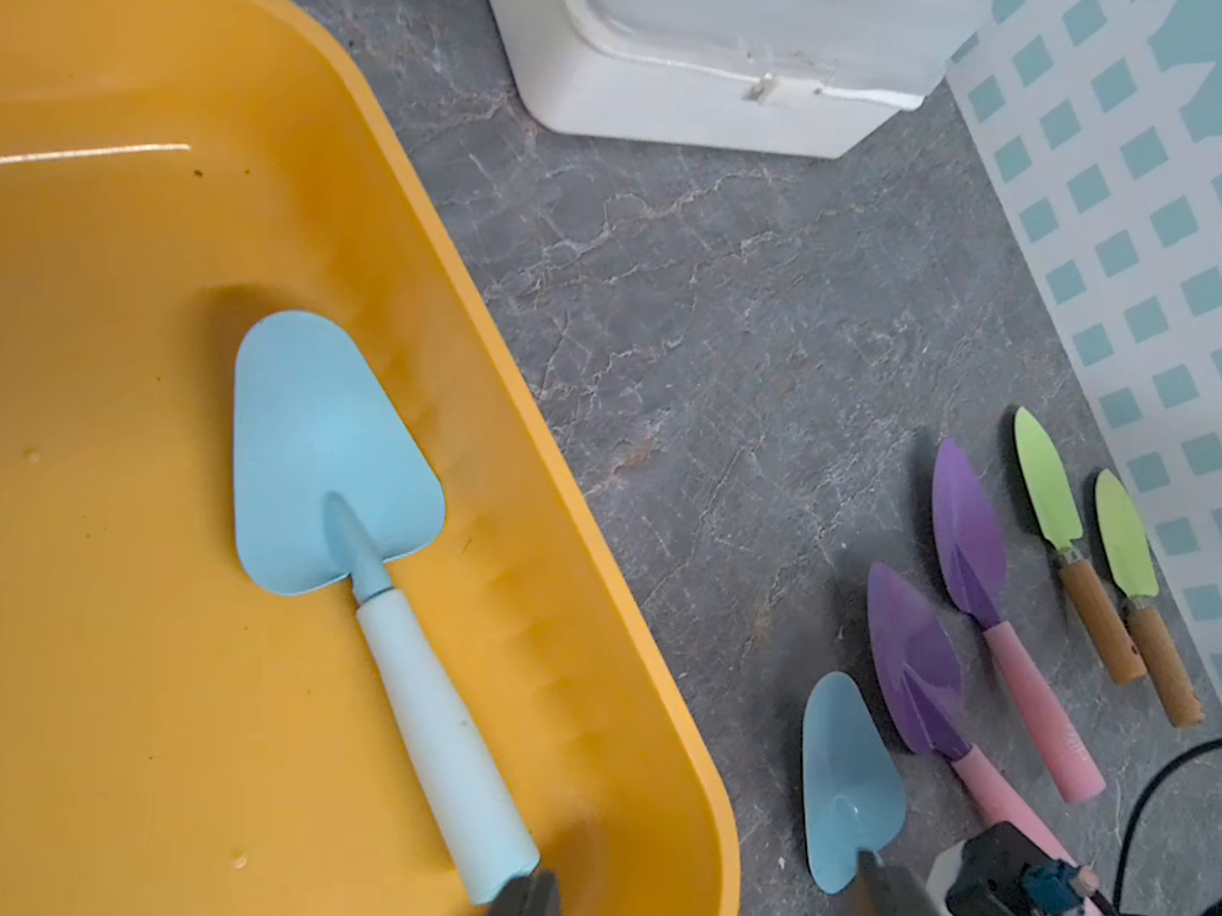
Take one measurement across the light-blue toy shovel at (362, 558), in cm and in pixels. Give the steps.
True size: about 17.7 cm
Edge pixels: (238, 355), (523, 822)
Size in pixels = sqrt((523 - 238)^2 + (822 - 355)^2) = 547 px
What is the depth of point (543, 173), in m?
0.400
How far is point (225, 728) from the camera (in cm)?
25.1
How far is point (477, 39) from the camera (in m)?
0.400
